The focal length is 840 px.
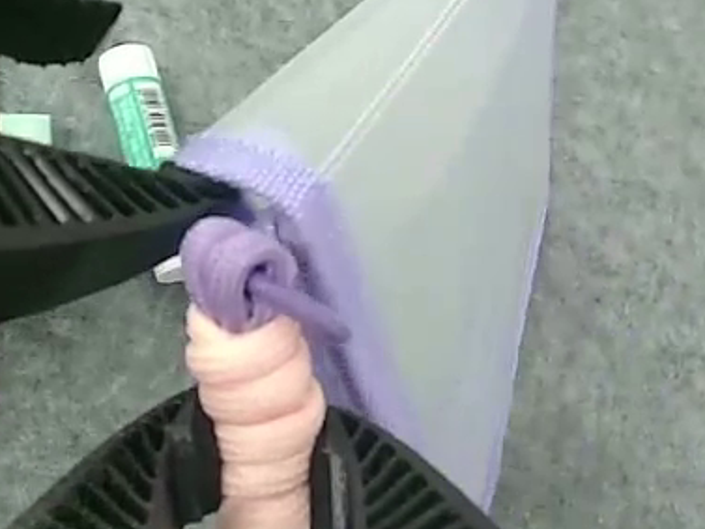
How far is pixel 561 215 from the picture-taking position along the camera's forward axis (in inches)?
13.72

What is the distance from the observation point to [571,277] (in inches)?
13.40

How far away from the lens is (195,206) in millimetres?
135

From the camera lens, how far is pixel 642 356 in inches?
13.35

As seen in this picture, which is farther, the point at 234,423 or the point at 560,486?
the point at 560,486

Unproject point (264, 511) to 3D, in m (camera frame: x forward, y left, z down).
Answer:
(0.110, 0.012, 0.033)

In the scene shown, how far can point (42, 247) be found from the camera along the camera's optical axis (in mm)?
109

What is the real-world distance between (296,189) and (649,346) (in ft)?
0.795

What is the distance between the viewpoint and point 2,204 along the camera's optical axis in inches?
4.34

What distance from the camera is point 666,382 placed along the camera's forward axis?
33.9cm

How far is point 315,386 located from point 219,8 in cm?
24.6

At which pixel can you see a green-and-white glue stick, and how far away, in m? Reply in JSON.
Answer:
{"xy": [143, 100], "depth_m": 0.285}

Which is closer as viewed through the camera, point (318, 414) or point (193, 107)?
point (318, 414)

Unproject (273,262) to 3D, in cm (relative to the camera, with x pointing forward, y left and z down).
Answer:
(10.3, 1.0, 0.0)

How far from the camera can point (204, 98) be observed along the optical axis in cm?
31.3

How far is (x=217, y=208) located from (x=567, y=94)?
0.265 metres

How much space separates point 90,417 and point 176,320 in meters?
0.042

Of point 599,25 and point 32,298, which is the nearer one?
point 32,298
